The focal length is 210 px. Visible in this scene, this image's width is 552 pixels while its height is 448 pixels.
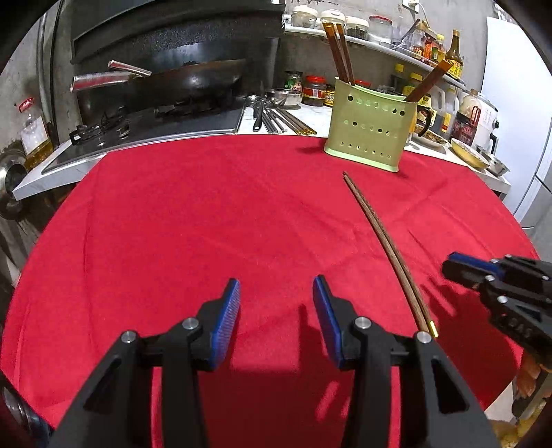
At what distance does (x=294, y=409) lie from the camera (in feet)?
0.327

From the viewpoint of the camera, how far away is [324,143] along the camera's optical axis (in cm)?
37.4

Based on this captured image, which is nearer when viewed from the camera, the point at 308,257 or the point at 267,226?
the point at 308,257

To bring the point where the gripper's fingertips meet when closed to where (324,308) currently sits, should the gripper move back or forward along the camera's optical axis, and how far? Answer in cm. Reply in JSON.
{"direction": "back", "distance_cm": 3.8}

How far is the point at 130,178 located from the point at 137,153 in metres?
0.103

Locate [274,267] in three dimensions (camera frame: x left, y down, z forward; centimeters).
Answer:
(0.1, 3.0, 17.8)

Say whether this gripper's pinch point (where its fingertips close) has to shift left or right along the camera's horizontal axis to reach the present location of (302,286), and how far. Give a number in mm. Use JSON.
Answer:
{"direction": "right", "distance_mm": 22}

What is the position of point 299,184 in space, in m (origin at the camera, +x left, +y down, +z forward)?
(-0.031, -0.061, 0.266)

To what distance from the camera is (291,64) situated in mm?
595

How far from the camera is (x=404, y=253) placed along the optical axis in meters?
0.194

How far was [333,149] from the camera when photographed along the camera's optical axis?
33.6cm

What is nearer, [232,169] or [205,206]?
[205,206]

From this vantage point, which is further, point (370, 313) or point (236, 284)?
point (370, 313)

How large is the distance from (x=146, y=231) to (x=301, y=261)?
0.532 ft

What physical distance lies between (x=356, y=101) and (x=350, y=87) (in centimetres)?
2.4

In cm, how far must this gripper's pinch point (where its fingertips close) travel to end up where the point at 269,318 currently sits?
3.2

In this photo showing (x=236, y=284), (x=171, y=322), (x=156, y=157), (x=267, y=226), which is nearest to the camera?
(x=236, y=284)

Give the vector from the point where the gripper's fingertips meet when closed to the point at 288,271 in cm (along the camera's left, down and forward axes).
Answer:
(-1.1, -0.2, 4.5)

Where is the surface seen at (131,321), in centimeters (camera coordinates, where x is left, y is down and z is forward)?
(11.5, 7.2, 13.1)

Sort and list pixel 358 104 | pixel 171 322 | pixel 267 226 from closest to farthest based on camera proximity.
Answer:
1. pixel 171 322
2. pixel 267 226
3. pixel 358 104

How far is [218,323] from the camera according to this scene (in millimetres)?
78

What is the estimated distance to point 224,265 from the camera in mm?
176

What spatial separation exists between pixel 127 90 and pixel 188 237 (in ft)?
2.788

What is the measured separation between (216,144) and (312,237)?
0.842 ft

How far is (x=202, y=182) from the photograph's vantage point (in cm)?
26.2

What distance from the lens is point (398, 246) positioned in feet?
0.656

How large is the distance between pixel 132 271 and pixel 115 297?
1.19 inches
